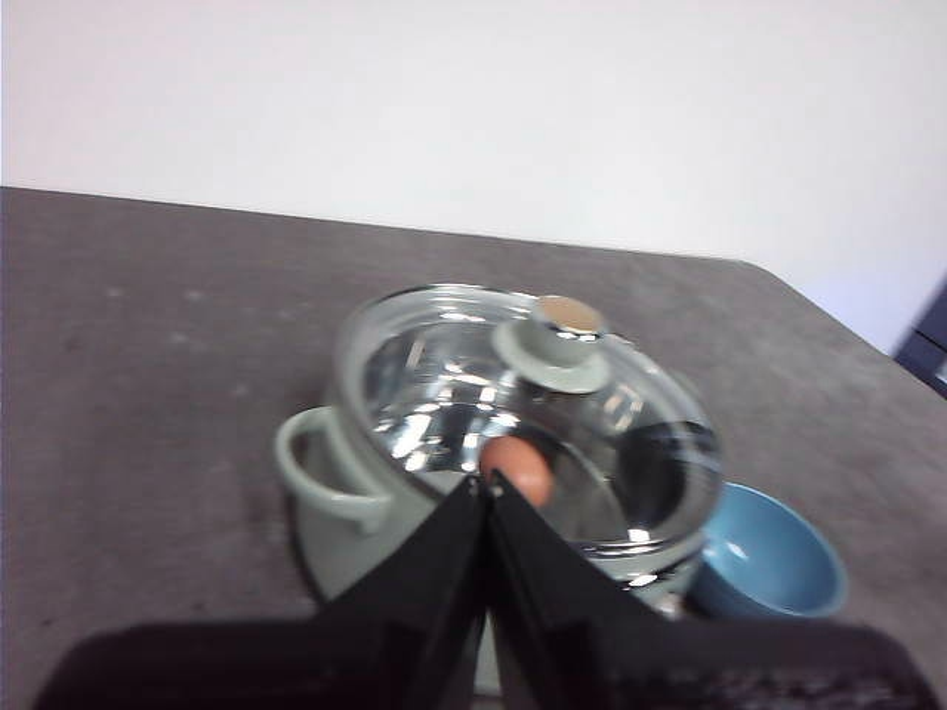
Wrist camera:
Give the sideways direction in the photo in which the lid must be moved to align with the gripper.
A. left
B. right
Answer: B
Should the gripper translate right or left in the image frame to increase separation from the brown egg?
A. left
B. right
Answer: A
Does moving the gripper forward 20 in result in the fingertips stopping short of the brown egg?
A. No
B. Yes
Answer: A
